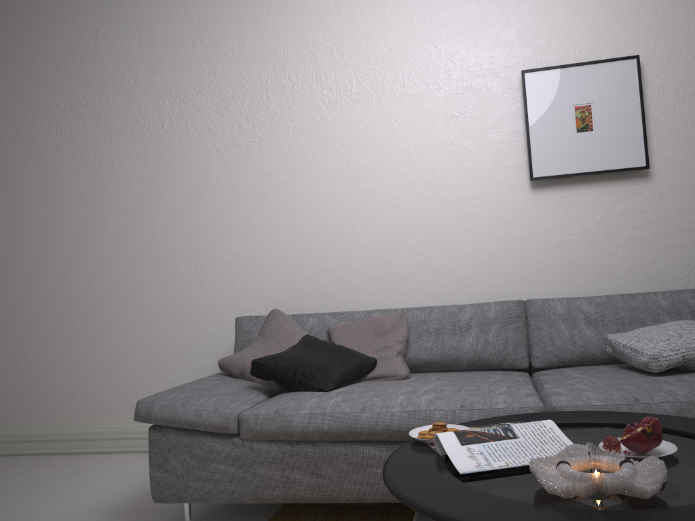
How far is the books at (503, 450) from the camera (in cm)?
151.6
